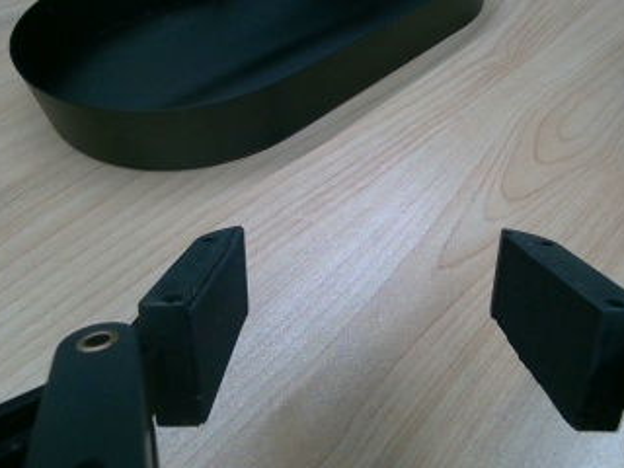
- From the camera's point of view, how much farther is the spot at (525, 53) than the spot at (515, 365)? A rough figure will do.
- 11cm.
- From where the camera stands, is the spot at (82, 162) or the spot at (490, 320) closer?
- The spot at (490, 320).
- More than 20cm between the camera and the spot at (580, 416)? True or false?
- False.
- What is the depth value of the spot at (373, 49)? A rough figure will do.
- 21cm.
